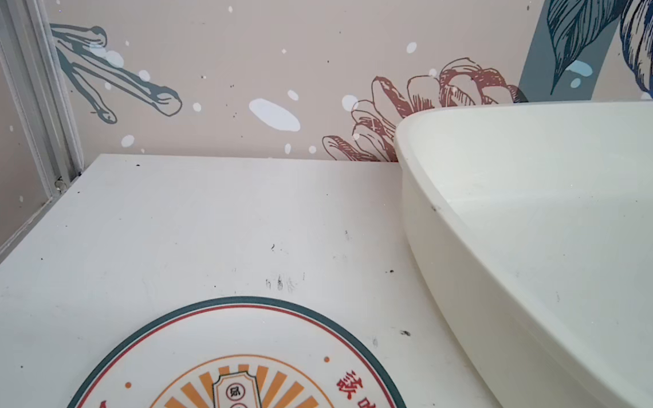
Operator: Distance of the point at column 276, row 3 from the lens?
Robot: Approx. 16.6 in.
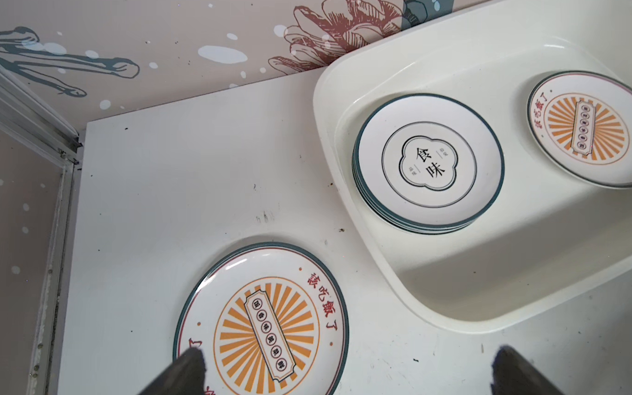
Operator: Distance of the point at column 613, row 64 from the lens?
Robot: Approx. 16.1 in.
